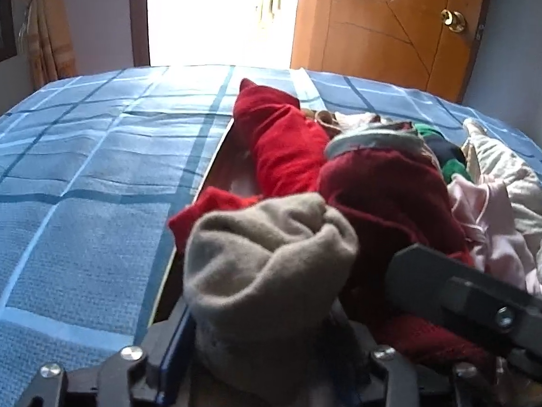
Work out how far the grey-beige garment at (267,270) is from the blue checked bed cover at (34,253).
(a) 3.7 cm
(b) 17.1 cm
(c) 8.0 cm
(b) 17.1 cm
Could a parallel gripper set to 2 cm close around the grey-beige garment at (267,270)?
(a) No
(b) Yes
(a) No
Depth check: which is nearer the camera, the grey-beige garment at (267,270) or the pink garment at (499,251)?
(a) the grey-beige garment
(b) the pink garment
(a) the grey-beige garment
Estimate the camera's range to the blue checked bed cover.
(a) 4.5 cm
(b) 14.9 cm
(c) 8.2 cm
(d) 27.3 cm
(b) 14.9 cm
